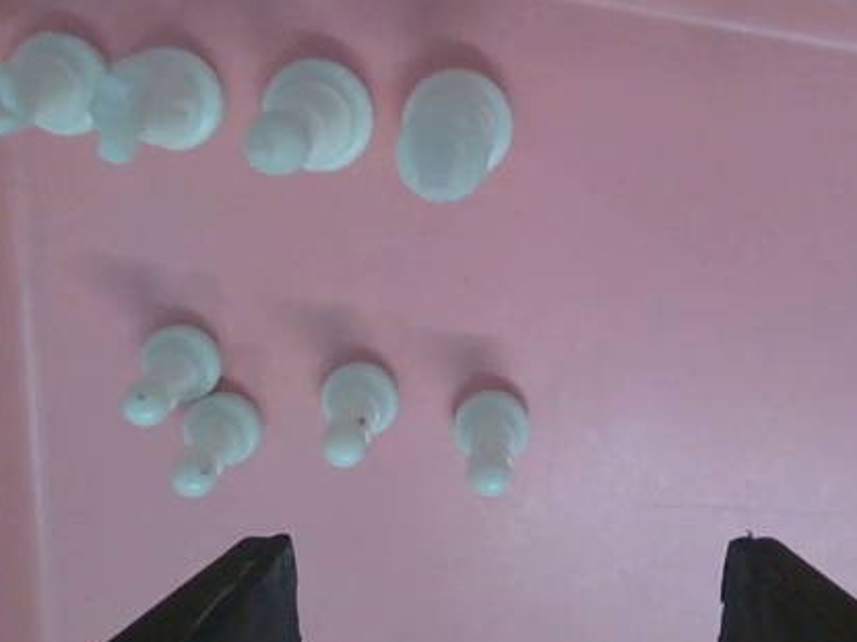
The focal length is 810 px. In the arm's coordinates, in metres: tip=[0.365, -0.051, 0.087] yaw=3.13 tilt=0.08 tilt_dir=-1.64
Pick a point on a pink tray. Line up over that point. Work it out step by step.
Pink tray: at (810, 261)
Going straight down, the gripper lands at: (510, 343)
Offset right in the picture ≈ 0.059 m
Offset up in the picture ≈ 0.018 m
Picture right, in the arm's axes = (cos(yaw), sin(yaw)) = (cos(3.13), sin(3.13)) = (-1.000, 0.012)
Picture up, in the arm's axes = (-sin(yaw), cos(yaw)) = (-0.012, -1.000)
Move = offset right × picture right + offset up × picture up = 0.059 × (-1.000, 0.012) + 0.018 × (-0.012, -1.000) = (-0.059, -0.017) m
Goal = tip + move = (0.365, -0.051) + (-0.059, -0.017) = (0.306, -0.068) m
Distance to move = √((-0.059)² + (-0.017)²) = 0.061 m
Lined up before the move (within 0.02 m)? 0.061 ≥ 0.02, so no
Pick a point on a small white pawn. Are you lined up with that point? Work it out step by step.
Small white pawn: at (360, 397)
Going straight down, the gripper lands at: (510, 343)
Offset right in the picture ≈ -0.030 m
Offset up in the picture ≈ -0.009 m
Picture right, in the arm's axes = (cos(yaw), sin(yaw)) = (cos(3.13), sin(3.13)) = (-1.000, 0.012)
Picture up, in the arm's axes = (-sin(yaw), cos(yaw)) = (-0.012, -1.000)
Move = offset right × picture right + offset up × picture up = -0.030 × (-1.000, 0.012) + (-0.009) × (-0.012, -1.000) = (0.030, 0.009) m
Goal = tip + move = (0.365, -0.051) + (0.030, 0.009) = (0.395, -0.042) m
Distance to move = √(0.030² + 0.009²) = 0.031 m
Lined up (within 0.02 m)? 0.031 ≥ 0.02, so no
